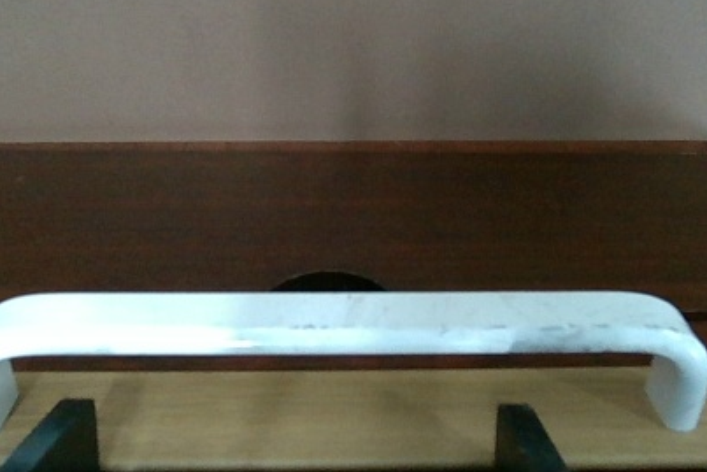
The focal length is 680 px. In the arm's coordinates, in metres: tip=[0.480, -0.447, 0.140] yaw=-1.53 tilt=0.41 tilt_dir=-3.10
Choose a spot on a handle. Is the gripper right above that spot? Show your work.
Handle: at (49, 323)
Where the gripper would land: (296, 440)
Offset right in the image ≈ -0.050 m
Offset up in the image ≈ 0.039 m
Image right, in the arm's axes = (cos(yaw), sin(yaw)) = (cos(-1.53), sin(-1.53)) = (0.041, -0.999)
Image up, in the arm's axes = (-sin(yaw), cos(yaw)) = (0.999, 0.041)
Move = offset right × image right + offset up × image up = -0.050 × (0.041, -0.999) + 0.039 × (0.999, 0.041) = (0.037, 0.052) m
Goal = tip + move = (0.480, -0.447) + (0.037, 0.052) = (0.517, -0.395) m
Distance to move = √(0.037² + 0.052²) = 0.064 m
Lined up (within 0.02 m)? 0.064 ≥ 0.02, so no
